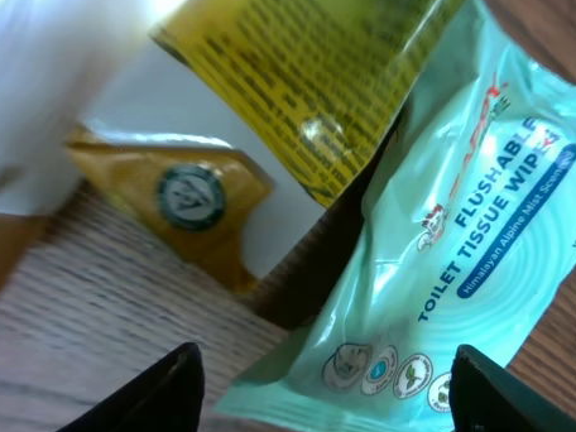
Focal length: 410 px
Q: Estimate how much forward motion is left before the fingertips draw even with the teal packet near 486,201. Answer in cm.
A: 2.5 cm
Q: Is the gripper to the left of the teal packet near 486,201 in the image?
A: yes
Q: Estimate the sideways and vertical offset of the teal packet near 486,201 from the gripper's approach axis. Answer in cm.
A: 4.1 cm right, 3.1 cm up
